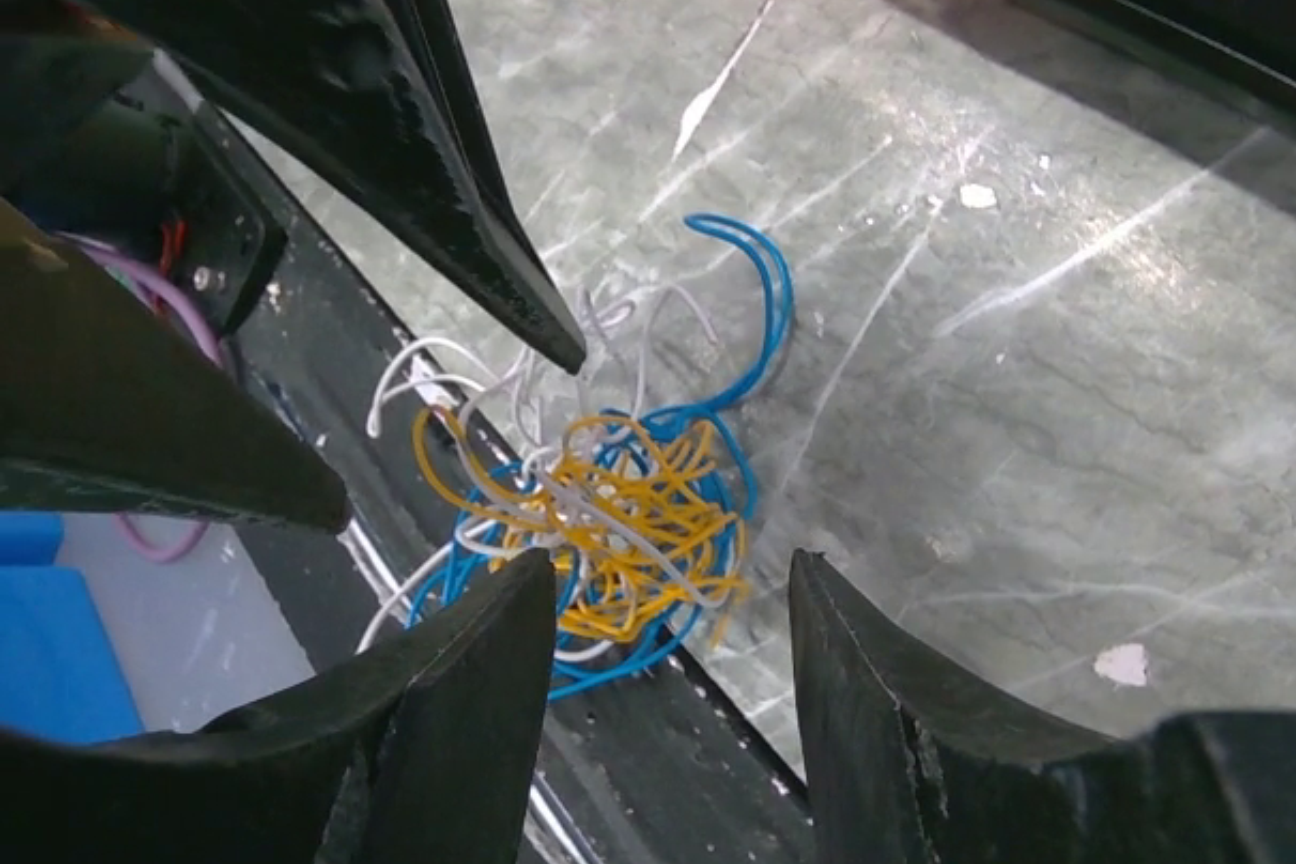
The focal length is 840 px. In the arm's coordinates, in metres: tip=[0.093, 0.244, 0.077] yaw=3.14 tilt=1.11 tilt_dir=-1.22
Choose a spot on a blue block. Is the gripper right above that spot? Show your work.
Blue block: at (65, 691)
Where the gripper would land: (838, 567)
Offset right in the image ≈ -0.358 m
Offset up in the image ≈ -0.056 m
Image right, in the arm's axes = (cos(yaw), sin(yaw)) = (cos(3.14), sin(3.14)) = (-1.000, 0.002)
Image up, in the arm's axes = (-sin(yaw), cos(yaw)) = (-0.002, -1.000)
Move = offset right × image right + offset up × image up = -0.358 × (-1.000, 0.002) + (-0.056) × (-0.002, -1.000) = (0.358, 0.055) m
Target = tip + move = (0.093, 0.244) + (0.358, 0.055) = (0.451, 0.299) m
Length of the move = √(0.358² + 0.055²) = 0.362 m
Lined up (within 0.02 m)? 0.362 ≥ 0.02, so no
